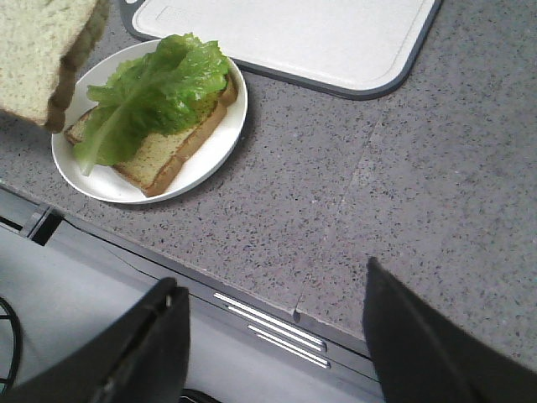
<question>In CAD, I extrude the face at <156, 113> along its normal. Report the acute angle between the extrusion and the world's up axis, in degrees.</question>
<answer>56°</answer>
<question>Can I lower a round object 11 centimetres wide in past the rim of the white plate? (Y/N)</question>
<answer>Y</answer>
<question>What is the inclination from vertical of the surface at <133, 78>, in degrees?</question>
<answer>67°</answer>
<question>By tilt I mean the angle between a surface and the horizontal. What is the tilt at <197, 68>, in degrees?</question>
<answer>6°</answer>
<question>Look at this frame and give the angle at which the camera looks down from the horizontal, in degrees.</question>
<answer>62°</answer>
